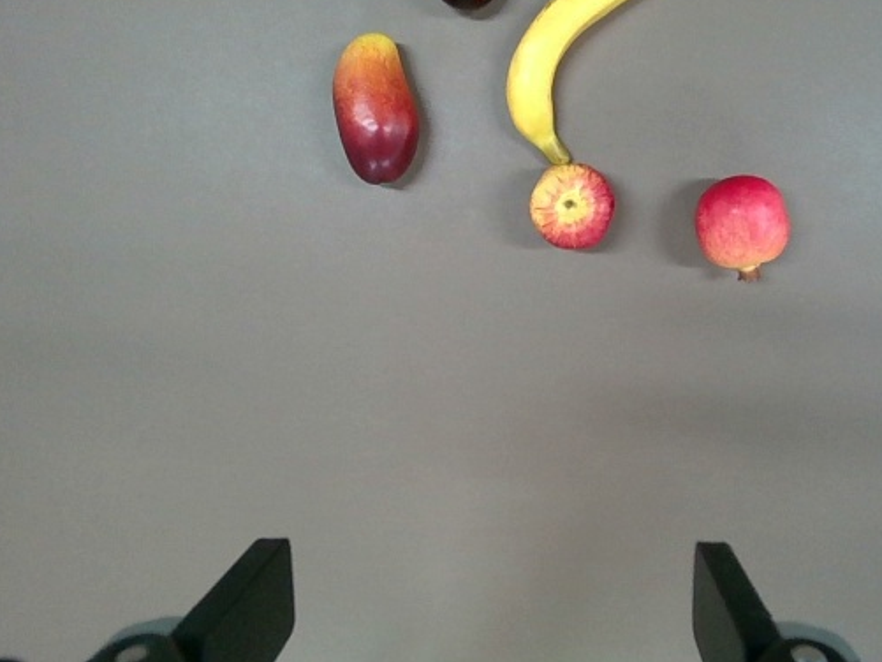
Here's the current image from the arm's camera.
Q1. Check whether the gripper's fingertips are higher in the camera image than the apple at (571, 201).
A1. No

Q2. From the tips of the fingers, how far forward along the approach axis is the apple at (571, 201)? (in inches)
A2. 15.7 inches

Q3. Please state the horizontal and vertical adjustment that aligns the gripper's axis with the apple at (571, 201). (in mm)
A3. Right 38 millimetres, up 122 millimetres

